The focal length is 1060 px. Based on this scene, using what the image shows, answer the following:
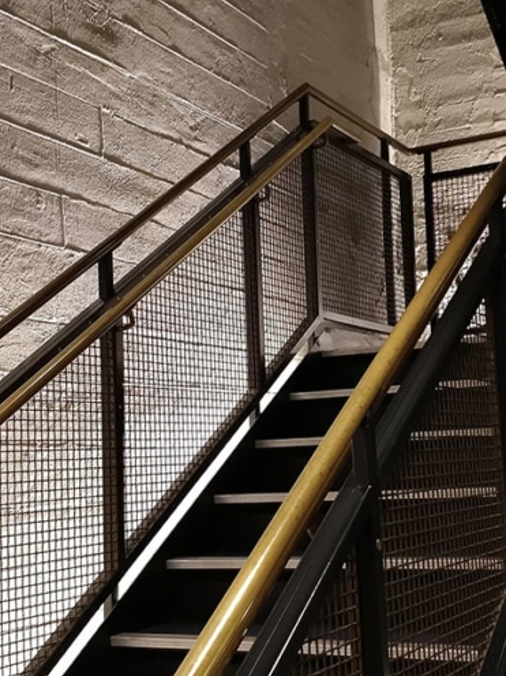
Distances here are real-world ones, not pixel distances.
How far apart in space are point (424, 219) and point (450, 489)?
333cm

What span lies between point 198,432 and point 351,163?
5.38 feet

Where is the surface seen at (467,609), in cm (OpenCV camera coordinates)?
(43, 54, 210)

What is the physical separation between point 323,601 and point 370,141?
4.31 m

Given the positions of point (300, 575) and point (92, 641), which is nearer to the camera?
point (300, 575)

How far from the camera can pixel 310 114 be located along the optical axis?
16.5 feet

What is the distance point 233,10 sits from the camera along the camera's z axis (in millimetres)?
4360

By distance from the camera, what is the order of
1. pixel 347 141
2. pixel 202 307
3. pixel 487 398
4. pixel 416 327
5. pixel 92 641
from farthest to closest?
pixel 347 141 > pixel 202 307 > pixel 92 641 > pixel 487 398 > pixel 416 327

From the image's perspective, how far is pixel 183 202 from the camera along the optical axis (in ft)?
12.4

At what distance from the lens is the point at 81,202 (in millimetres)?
3286

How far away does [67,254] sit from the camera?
126 inches

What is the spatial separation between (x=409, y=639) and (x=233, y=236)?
1.90 meters

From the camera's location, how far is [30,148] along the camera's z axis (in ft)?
10.2

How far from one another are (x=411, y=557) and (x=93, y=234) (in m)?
1.74

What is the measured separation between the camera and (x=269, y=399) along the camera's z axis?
3709mm

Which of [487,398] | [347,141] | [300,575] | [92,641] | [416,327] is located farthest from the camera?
[347,141]

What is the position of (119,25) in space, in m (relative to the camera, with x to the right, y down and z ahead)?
(-0.45, -1.05, 3.59)

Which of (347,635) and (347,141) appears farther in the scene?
(347,141)

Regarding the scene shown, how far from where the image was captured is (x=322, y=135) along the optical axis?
4195 millimetres

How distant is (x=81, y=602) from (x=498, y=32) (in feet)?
5.70

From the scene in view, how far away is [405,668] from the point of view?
188cm

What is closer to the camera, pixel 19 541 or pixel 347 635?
pixel 347 635

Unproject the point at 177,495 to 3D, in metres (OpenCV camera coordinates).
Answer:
(-0.22, 0.47, 3.19)
